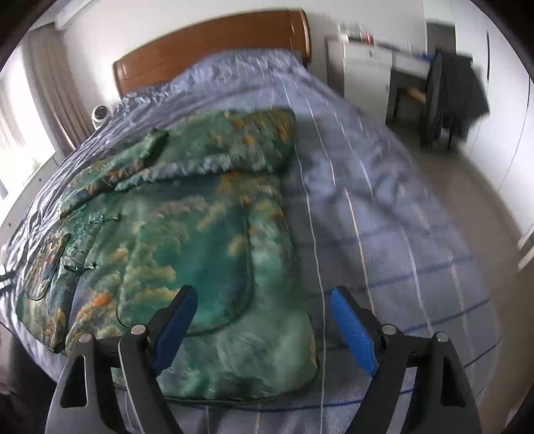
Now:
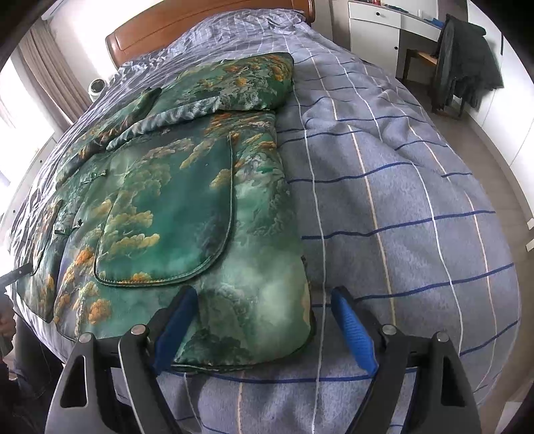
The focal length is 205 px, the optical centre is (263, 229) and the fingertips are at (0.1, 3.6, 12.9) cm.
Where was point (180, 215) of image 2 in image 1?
[202, 275]
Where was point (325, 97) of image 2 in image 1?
[324, 158]
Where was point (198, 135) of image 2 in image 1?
[210, 193]
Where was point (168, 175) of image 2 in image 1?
[186, 235]
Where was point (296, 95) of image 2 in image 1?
[297, 154]
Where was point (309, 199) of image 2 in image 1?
[311, 261]
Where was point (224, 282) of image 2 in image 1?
[246, 332]
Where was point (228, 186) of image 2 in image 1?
[244, 252]
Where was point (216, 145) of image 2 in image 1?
[230, 209]
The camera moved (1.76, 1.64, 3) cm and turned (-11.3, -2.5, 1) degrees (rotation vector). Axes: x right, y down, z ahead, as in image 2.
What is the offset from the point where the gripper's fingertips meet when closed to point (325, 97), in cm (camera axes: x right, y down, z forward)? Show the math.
Match in image 1: (324, 158)
Lens distortion: too large to triangulate
Estimated depth: about 22.8 cm
Right of the camera: about 8.5 cm
Down from the camera: about -18.1 cm
From the fingertips = (right, down, depth) - fingertips = (8.5, -18.1, 22.8) - (0.1, 3.6, 12.9) = (8.4, -21.7, 9.9) cm
Is that point where the fingertips would close? no
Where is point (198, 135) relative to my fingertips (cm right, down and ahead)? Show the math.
Match in image 1: (210, 193)
Lens distortion: too large to triangulate
Estimated depth: about 20.0 cm
Right of the camera: about -7.1 cm
Down from the camera: about -10.4 cm
From the fingertips = (right, down, depth) - fingertips = (-7.1, -10.4, 20.0) - (0.1, 3.6, 12.9) = (-7.2, -14.0, 7.1) cm
Is that point where the fingertips would close? no
